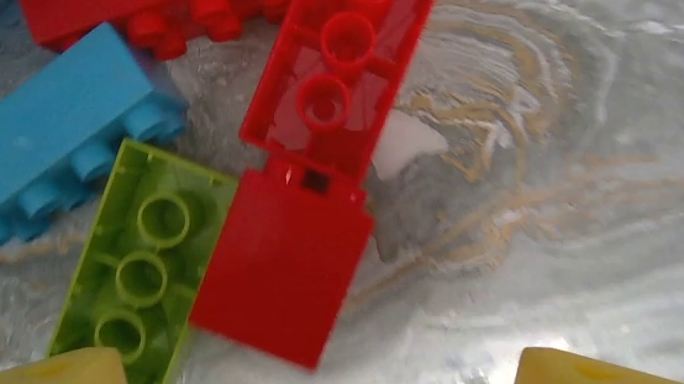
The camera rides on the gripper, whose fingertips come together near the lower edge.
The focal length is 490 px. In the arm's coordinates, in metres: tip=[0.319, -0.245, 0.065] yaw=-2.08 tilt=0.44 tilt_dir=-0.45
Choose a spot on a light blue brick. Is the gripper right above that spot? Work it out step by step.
Light blue brick: at (25, 162)
Where the gripper would land: (321, 347)
Gap right in the picture ≈ -0.067 m
Gap up in the picture ≈ 0.043 m
Picture right, in the arm's axes = (cos(yaw), sin(yaw)) = (cos(-2.08), sin(-2.08)) = (-0.487, -0.873)
Picture up, in the arm's axes = (-sin(yaw), cos(yaw)) = (0.873, -0.487)
Move = gap right × picture right + gap up × picture up = -0.067 × (-0.487, -0.873) + 0.043 × (0.873, -0.487) = (0.070, 0.038) m
Goal = tip + move = (0.319, -0.245) + (0.070, 0.038) = (0.389, -0.207) m
Length of the move = √(0.070² + 0.038²) = 0.080 m
Lined up (within 0.02 m)? 0.080 ≥ 0.02, so no
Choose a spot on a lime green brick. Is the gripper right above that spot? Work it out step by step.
Lime green brick: at (164, 205)
Where the gripper would land: (321, 347)
Gap right in the picture ≈ -0.041 m
Gap up in the picture ≈ 0.033 m
Picture right, in the arm's axes = (cos(yaw), sin(yaw)) = (cos(-2.08), sin(-2.08)) = (-0.487, -0.873)
Picture up, in the arm's axes = (-sin(yaw), cos(yaw)) = (0.873, -0.487)
Move = gap right × picture right + gap up × picture up = -0.041 × (-0.487, -0.873) + 0.033 × (0.873, -0.487) = (0.049, 0.020) m
Goal = tip + move = (0.319, -0.245) + (0.049, 0.020) = (0.368, -0.225) m
Length of the move = √(0.049² + 0.020²) = 0.053 m
Lined up (within 0.02 m)? 0.053 ≥ 0.02, so no
